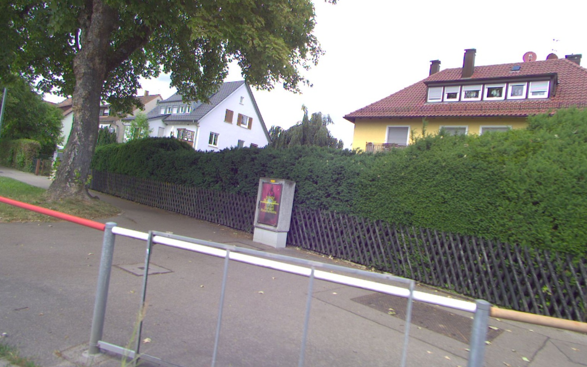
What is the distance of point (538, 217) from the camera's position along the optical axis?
5213 millimetres

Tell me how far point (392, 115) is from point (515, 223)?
59.3 feet

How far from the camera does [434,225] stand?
633 cm

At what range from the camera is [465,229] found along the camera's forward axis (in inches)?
235

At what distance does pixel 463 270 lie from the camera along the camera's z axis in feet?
19.8

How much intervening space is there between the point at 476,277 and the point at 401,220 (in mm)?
1530

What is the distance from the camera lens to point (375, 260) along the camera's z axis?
22.7 ft

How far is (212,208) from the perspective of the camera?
1088cm

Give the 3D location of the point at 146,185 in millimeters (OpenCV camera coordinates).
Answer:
(-5280, 82, 13733)

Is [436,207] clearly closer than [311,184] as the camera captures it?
Yes

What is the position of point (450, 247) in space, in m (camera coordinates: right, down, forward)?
(2.65, 1.05, 6.24)

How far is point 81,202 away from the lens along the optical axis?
972 cm

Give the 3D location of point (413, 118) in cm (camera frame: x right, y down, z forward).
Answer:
(728, -376, 2244)

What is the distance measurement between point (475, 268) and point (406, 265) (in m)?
1.16

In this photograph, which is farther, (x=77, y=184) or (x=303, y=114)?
(x=303, y=114)

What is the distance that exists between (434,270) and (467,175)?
5.28 ft

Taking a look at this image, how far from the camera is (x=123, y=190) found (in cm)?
1499

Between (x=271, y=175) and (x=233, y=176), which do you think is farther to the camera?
(x=233, y=176)

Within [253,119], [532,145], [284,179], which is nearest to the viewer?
[532,145]

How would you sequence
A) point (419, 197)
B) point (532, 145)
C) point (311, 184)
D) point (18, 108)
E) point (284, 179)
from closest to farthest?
point (532, 145), point (419, 197), point (311, 184), point (284, 179), point (18, 108)

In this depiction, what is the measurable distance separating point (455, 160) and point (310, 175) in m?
3.17

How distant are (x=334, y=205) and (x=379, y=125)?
17.2 m

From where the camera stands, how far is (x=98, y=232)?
25.1 feet
